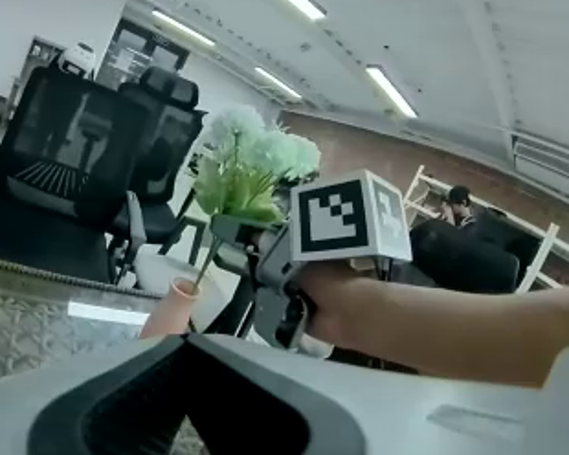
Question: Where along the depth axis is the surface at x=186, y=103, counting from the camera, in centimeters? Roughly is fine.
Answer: 138 centimeters

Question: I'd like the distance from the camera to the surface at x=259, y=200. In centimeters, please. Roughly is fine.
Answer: 32 centimeters

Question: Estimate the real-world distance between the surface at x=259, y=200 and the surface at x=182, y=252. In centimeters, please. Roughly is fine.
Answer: 114 centimeters

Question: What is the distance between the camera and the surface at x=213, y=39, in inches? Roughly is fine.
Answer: 157 inches

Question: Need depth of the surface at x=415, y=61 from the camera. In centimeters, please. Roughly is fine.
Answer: 314 centimeters

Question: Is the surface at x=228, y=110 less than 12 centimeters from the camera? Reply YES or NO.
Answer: NO

